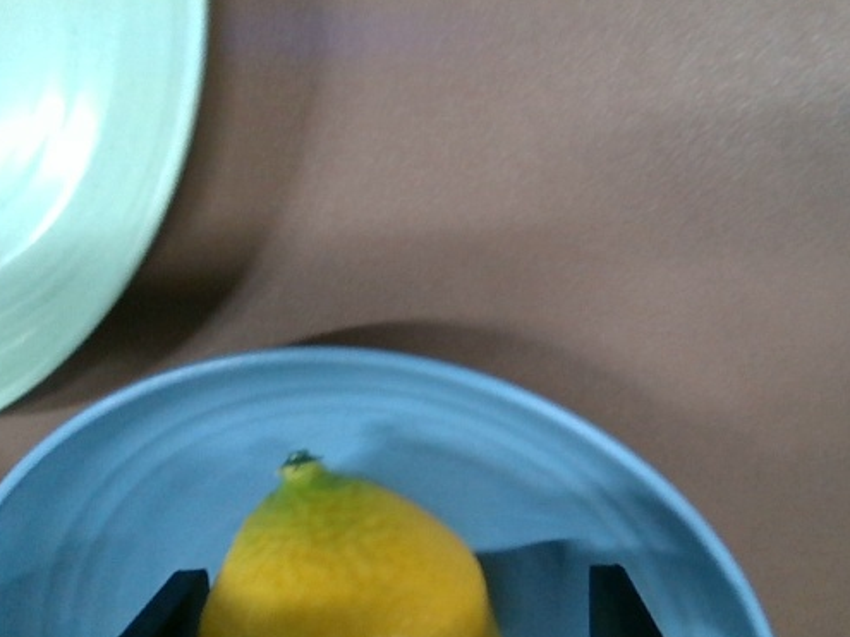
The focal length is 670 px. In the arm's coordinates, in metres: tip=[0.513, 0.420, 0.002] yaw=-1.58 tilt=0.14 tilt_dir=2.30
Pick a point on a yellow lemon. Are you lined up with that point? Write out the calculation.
Yellow lemon: at (354, 610)
Spot straight below the gripper: (402, 574)
Gap right in the image ≈ -0.001 m
Gap up in the image ≈ 0.022 m, ignoring height (the point only appears below the landing spot because of the viewpoint)
Image right, in the arm's axes = (cos(yaw), sin(yaw)) = (cos(-1.58), sin(-1.58)) = (-0.009, -1.000)
Image up, in the arm's axes = (-sin(yaw), cos(yaw)) = (1.000, -0.009)
Move = gap right · image right + gap up · image up = -0.001 · (-0.009, -1.000) + 0.022 · (1.000, -0.009) = (0.022, 0.001) m
Goal = tip + move = (0.513, 0.420) + (0.022, 0.001) = (0.535, 0.421) m
Distance to move = √(0.022² + 0.001²) = 0.022 m
Lined up (within 0.02 m)? 0.022 ≥ 0.02, so no
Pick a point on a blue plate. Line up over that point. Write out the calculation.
Blue plate: at (577, 469)
Spot straight below the gripper: (402, 574)
Gap right in the image ≈ 0.040 m
Gap up in the image ≈ 0.035 m
Image right, in the arm's axes = (cos(yaw), sin(yaw)) = (cos(-1.58), sin(-1.58)) = (-0.009, -1.000)
Image up, in the arm's axes = (-sin(yaw), cos(yaw)) = (1.000, -0.009)
Move = gap right · image right + gap up · image up = 0.040 · (-0.009, -1.000) + 0.035 · (1.000, -0.009) = (0.035, -0.040) m
Goal = tip + move = (0.513, 0.420) + (0.035, -0.040) = (0.548, 0.380) m
Distance to move = √(0.035² + (-0.040)²) = 0.053 m
Lined up to begin with (within 0.02 m)? 0.053 ≥ 0.02, so no
